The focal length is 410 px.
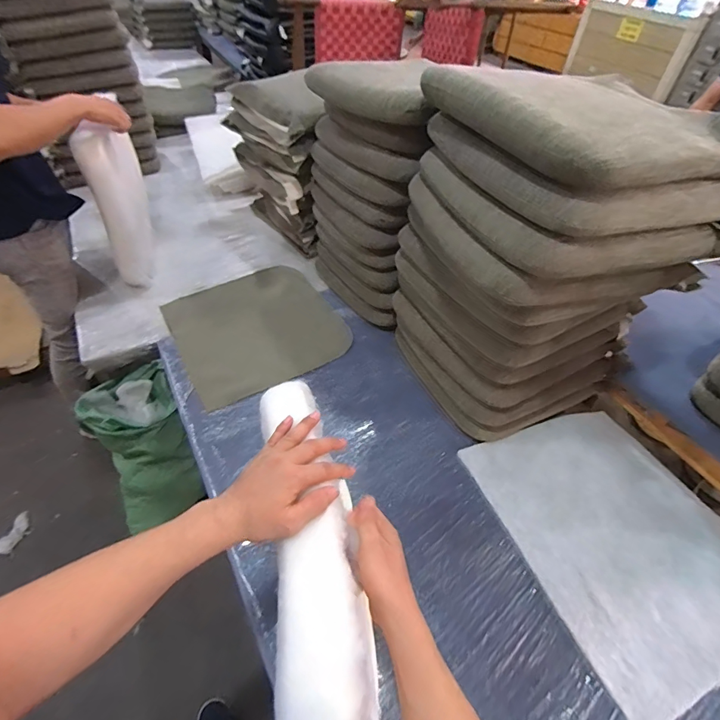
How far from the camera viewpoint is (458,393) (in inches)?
39.99

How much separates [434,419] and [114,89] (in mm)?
1856

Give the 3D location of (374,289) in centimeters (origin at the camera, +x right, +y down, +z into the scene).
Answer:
(4.3, -20.7, 121.1)

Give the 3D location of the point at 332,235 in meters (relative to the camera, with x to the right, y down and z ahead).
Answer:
(-0.088, -0.398, 1.318)

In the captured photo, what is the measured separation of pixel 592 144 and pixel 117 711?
5.656 ft

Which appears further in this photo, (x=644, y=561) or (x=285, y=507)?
(x=644, y=561)

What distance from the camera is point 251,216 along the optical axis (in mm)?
1756

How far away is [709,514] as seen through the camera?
93.7 cm

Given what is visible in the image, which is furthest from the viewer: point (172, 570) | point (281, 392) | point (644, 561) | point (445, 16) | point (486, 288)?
point (445, 16)

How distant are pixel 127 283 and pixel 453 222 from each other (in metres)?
1.149

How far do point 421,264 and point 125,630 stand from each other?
83.7cm

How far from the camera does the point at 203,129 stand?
1.911 metres

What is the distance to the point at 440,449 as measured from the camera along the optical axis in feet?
3.304

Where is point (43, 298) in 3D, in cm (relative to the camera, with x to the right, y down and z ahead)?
(-96.4, -18.8, 125.7)

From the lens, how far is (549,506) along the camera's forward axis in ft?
2.968

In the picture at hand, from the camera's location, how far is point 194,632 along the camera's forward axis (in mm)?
1289

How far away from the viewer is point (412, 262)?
1.016 m

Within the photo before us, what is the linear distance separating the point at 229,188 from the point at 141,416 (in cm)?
116.6

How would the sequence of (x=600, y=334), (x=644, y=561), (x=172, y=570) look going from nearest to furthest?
(x=172, y=570) → (x=644, y=561) → (x=600, y=334)

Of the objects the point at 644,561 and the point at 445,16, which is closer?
the point at 644,561

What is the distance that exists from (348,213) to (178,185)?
47.97 inches

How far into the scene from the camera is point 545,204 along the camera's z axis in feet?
1.987

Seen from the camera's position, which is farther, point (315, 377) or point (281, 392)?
point (315, 377)
